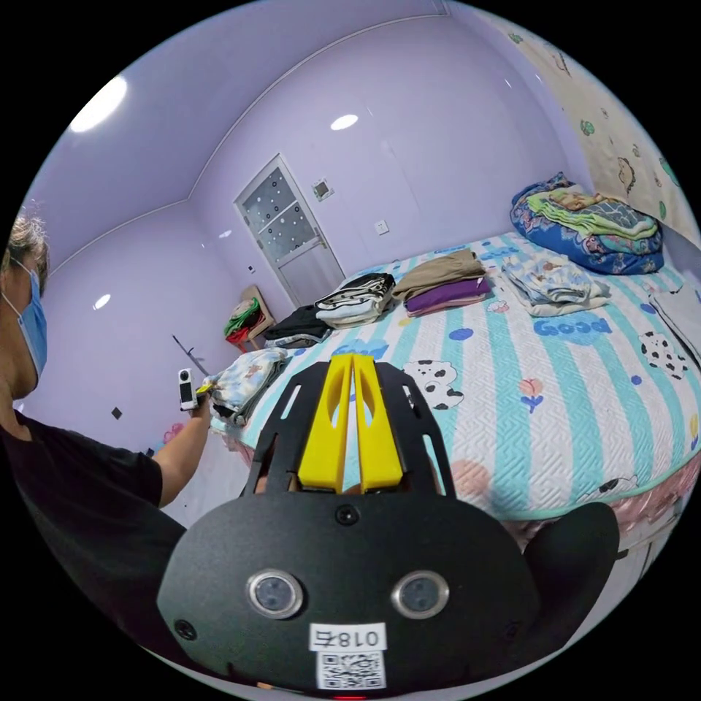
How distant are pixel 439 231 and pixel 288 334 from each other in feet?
4.434

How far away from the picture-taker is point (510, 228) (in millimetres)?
1062

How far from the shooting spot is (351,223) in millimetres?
1570

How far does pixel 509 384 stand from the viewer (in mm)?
351

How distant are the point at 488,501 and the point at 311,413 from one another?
0.335 meters

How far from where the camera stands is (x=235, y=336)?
2.398 meters

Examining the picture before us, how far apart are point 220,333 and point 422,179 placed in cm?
279.4

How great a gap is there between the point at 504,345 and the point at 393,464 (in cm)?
52.9

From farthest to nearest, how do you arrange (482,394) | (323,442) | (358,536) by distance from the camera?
1. (482,394)
2. (323,442)
3. (358,536)

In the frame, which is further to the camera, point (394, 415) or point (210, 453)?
point (210, 453)

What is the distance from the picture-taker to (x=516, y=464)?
234 mm

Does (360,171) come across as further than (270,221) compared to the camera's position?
No

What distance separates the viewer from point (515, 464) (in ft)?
0.771

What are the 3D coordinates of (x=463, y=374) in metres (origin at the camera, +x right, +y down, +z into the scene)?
(0.258, 0.041, 0.437)

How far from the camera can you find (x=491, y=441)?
28.4cm

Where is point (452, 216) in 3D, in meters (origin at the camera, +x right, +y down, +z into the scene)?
(0.744, -1.044, 1.214)

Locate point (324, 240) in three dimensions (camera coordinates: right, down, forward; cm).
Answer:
(-26.5, -111.0, 177.2)

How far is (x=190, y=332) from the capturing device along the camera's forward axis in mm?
2068

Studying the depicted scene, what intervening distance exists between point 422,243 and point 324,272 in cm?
103.0

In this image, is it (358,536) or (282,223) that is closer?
(358,536)

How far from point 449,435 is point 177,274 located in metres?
3.093

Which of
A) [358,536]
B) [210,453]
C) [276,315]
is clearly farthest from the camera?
[276,315]

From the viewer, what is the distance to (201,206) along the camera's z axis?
1890 millimetres
